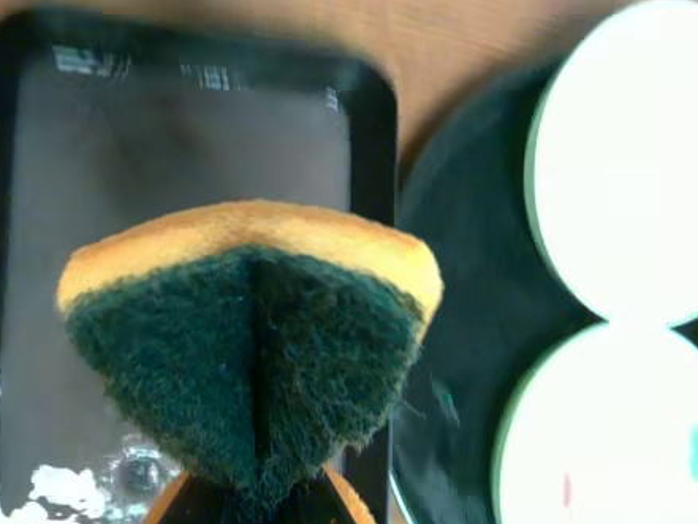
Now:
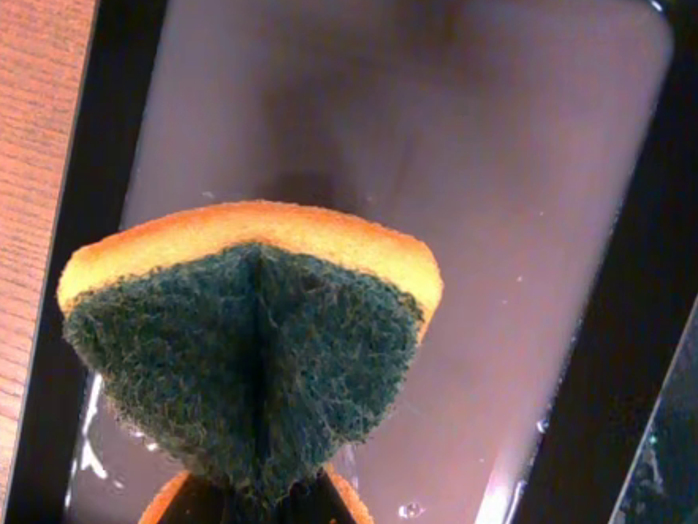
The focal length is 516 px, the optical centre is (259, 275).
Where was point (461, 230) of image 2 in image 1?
hidden
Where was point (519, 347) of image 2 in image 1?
hidden
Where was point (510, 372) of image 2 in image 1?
hidden
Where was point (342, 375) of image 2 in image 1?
moved
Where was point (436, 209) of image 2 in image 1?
hidden
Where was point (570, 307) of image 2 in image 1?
hidden
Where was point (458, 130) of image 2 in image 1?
[237, 189]
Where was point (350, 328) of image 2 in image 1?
moved
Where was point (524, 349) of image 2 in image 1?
hidden
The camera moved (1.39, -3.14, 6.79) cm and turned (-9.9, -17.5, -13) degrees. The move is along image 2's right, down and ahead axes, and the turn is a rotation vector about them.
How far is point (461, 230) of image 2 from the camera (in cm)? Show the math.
Same point in image 1: hidden, so can't triangulate
Depth ≈ 18.5 cm
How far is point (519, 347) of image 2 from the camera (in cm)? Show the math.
Same point in image 1: hidden, so can't triangulate
Depth ≈ 19.1 cm
